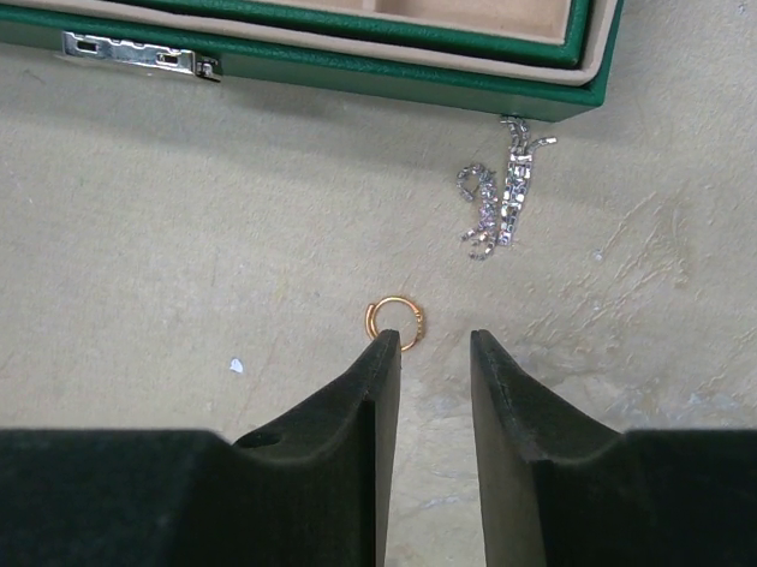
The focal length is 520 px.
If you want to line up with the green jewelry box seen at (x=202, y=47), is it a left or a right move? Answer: Left.
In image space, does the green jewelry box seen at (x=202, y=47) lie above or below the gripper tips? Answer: Above.
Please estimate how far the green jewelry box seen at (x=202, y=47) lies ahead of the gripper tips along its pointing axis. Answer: 0.040 meters.
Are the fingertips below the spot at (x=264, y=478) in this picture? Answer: No.
